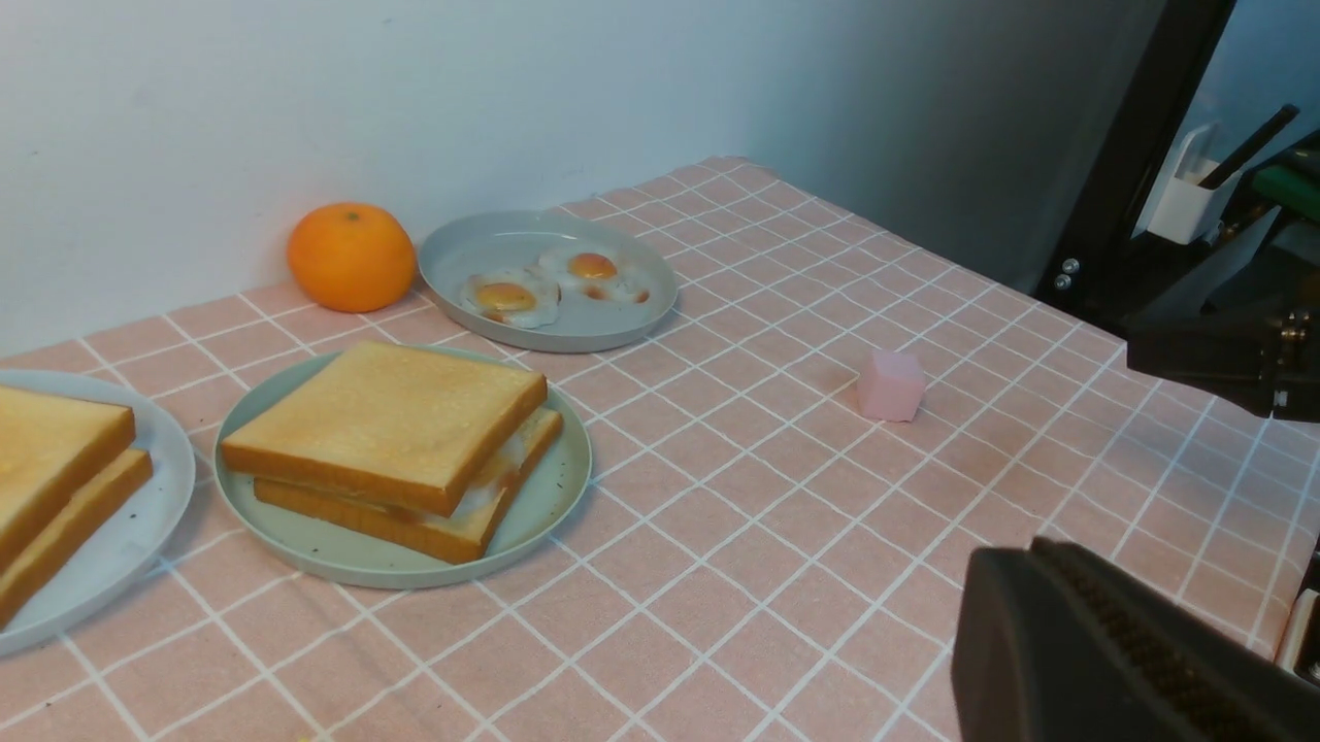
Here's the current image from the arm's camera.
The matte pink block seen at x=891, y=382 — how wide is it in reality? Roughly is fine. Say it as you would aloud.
Forty-eight millimetres
